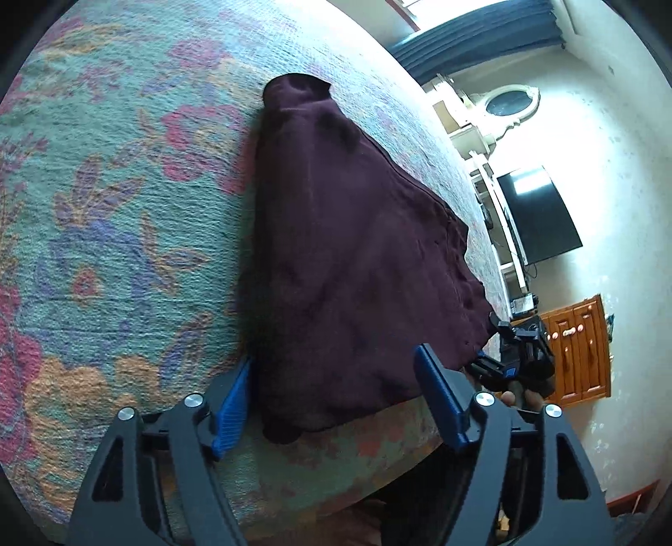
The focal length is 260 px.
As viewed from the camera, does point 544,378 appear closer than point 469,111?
Yes

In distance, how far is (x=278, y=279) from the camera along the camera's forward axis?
0.342 ft

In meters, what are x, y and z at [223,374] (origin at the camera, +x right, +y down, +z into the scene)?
(-0.043, 0.035, 0.086)

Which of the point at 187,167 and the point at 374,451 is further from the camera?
the point at 374,451

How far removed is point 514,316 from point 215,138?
73.92 inches

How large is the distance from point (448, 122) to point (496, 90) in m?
1.06

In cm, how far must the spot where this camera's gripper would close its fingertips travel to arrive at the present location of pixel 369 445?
7.4

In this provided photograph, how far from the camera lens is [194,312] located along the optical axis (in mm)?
90

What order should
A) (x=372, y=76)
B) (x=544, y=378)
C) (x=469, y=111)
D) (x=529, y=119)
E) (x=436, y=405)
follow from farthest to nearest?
(x=469, y=111), (x=529, y=119), (x=372, y=76), (x=544, y=378), (x=436, y=405)

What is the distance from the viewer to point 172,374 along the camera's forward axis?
7.6 centimetres

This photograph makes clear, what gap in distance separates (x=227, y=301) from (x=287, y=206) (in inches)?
1.99

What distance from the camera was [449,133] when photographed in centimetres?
194.4

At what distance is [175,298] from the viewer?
8.6cm

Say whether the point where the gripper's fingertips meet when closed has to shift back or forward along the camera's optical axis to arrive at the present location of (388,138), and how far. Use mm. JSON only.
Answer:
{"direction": "forward", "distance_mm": 200}

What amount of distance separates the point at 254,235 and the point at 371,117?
0.31m

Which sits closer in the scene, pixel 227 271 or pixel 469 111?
pixel 227 271

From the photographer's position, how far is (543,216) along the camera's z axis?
1461 millimetres

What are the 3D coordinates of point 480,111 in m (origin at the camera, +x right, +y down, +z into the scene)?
(1.562, -1.866, 2.022)

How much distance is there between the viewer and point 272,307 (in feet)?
0.33

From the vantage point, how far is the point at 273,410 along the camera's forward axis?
0.09m

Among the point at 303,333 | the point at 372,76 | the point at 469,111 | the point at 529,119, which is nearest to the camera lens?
the point at 303,333

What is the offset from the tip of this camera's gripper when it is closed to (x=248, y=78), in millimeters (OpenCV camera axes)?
(-73, -201, 20)

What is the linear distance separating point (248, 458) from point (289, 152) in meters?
0.15

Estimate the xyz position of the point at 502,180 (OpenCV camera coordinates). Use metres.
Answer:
(1.403, -0.863, 1.729)

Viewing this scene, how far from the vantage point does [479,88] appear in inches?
82.31

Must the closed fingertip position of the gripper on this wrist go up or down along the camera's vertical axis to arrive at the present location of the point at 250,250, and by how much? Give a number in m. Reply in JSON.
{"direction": "up", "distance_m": 0.050}

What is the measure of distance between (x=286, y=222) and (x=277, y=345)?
5.3 cm
